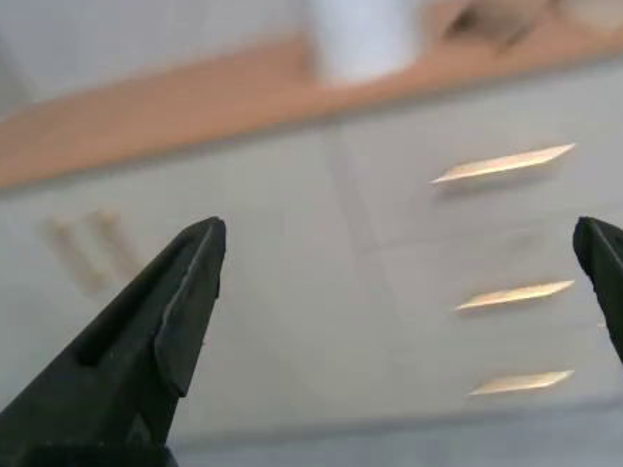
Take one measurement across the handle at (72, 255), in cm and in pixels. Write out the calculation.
Actual size ≈ 13.8 cm
Opposite edges: (47, 220), (98, 290)
Apparent size = √((98 − 47)² + (290 − 220)²) = 87 px
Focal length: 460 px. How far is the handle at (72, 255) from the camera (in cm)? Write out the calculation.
Distance from the camera = focal length × actual size / apparent size = 460 × 13.8 / 87 = 73.0 cm
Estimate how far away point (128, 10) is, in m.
1.053
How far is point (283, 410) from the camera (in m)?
0.957
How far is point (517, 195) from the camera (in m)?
0.628
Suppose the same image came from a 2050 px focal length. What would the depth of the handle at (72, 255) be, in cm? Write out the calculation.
Distance from the camera = focal length × actual size / apparent size = 2050 × 13.8 / 87 = 325.2 cm
